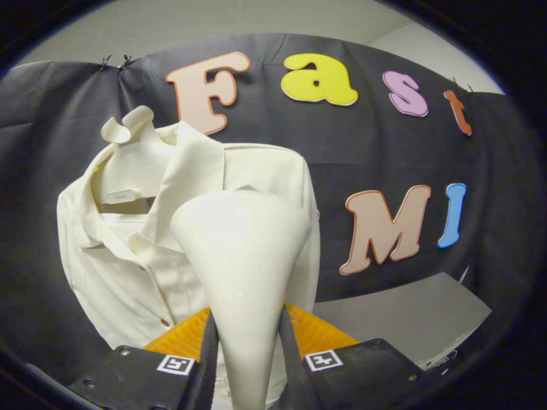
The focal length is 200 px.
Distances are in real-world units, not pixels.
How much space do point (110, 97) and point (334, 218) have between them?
0.879 metres

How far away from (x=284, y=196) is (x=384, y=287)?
683 mm

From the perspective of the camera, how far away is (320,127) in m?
0.506

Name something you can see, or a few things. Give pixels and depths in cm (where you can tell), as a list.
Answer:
- hanger [129, 122]
- cream collared shirt [123, 262]: 18.6 cm
- cream garment steamer [244, 262]

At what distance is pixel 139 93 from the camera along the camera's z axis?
0.460 metres

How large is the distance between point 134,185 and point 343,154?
50.0 cm

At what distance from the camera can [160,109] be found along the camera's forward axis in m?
0.482

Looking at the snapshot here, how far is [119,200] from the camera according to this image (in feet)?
0.622

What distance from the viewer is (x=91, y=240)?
17.4cm

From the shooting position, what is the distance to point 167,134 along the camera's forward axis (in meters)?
0.209

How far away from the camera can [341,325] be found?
354 millimetres

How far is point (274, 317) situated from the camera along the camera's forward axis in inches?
4.16

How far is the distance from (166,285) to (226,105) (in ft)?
1.727

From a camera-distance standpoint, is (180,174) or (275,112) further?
(275,112)

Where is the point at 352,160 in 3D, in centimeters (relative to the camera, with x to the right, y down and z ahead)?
(22.4, -14.4, 52.2)

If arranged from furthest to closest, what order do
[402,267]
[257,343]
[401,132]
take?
[402,267] > [401,132] > [257,343]

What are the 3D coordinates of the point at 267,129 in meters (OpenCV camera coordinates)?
(-0.011, -0.233, 0.506)
